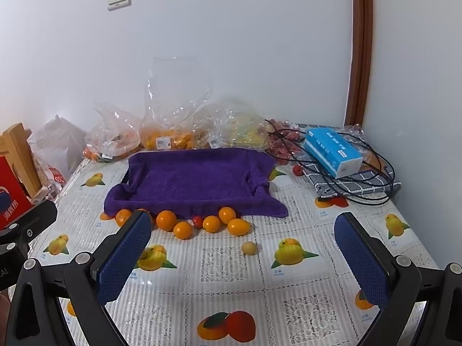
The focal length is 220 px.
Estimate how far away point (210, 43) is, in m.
0.612
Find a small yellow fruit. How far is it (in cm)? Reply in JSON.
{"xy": [238, 227], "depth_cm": 37.9}
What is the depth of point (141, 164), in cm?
55.2
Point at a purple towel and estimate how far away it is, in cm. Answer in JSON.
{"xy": [188, 183], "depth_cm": 51.4}
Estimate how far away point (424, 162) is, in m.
0.404
